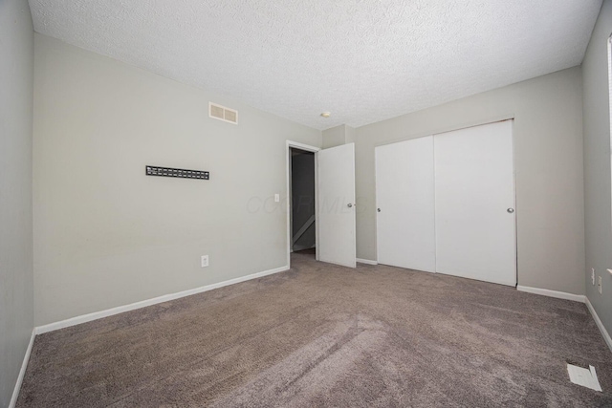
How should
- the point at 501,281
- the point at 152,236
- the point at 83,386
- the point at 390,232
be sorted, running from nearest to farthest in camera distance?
the point at 83,386
the point at 152,236
the point at 501,281
the point at 390,232

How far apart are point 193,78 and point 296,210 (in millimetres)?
4035

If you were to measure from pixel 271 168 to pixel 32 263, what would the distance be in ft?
8.38

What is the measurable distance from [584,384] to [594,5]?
2.49 meters

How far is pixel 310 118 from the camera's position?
12.6 ft

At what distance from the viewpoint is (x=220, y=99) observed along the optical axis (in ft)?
9.79

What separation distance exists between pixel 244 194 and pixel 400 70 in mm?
2354

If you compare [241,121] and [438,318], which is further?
[241,121]

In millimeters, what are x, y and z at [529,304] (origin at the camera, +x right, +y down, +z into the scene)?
(2202, 990, 2322)

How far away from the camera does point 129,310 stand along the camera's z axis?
2.24 metres

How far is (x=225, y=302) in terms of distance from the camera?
246 centimetres

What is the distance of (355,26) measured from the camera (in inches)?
73.4

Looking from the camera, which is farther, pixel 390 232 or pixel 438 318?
pixel 390 232

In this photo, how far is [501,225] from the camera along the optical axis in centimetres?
288

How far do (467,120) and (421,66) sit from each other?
1230 millimetres

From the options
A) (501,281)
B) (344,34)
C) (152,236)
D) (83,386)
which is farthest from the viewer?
(501,281)

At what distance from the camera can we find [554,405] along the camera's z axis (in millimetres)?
1149

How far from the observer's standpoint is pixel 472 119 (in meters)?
3.06

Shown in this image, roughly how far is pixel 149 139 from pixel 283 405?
256cm

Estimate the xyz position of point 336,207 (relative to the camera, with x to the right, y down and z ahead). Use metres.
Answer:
(0.52, 0.07, 4.04)

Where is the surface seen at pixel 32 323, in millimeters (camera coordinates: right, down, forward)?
(-2055, 900, 1772)

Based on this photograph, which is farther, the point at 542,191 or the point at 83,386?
the point at 542,191

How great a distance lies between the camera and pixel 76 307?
2.00 m
